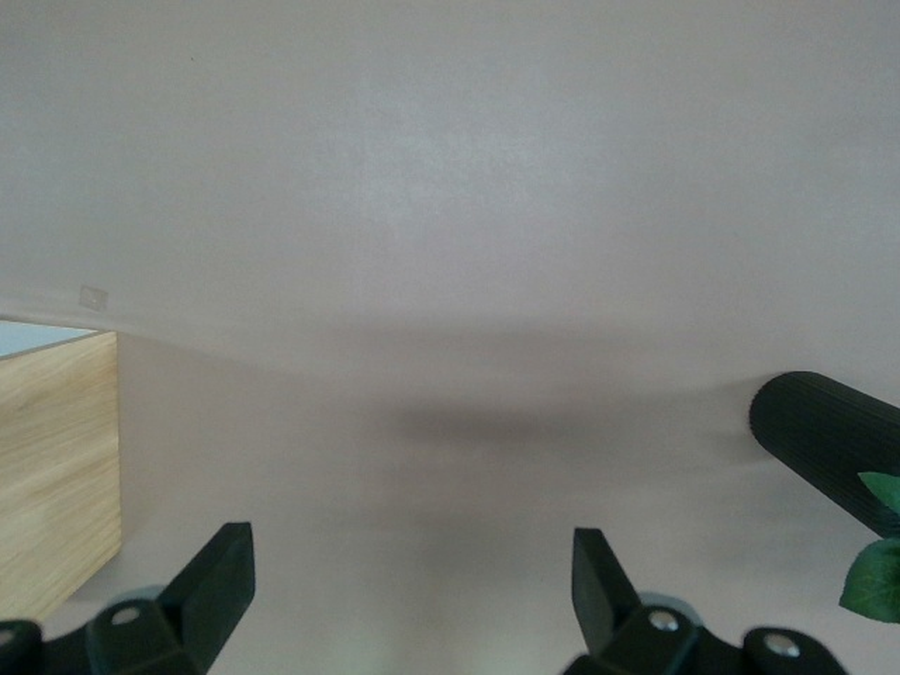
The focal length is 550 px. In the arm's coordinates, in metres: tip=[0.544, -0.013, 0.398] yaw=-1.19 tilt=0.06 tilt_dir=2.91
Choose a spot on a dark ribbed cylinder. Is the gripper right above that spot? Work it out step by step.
Dark ribbed cylinder: at (833, 432)
Going straight down, the gripper lands at: (453, 333)
Offset right in the picture ≈ 0.305 m
Offset up in the picture ≈ -0.061 m
Picture right, in the arm's axes = (cos(yaw), sin(yaw)) = (cos(-1.19), sin(-1.19)) = (0.372, -0.928)
Picture up, in the arm's axes = (-sin(yaw), cos(yaw)) = (0.928, 0.372)
Move = offset right × picture right + offset up × picture up = 0.305 × (0.372, -0.928) + (-0.061) × (0.928, 0.372) = (0.057, -0.306) m
Target = tip + move = (0.544, -0.013) + (0.057, -0.306) = (0.601, -0.319) m
Length of the move = √(0.057² + (-0.306)²) = 0.311 m
Lined up (within 0.02 m)? 0.311 ≥ 0.02, so no
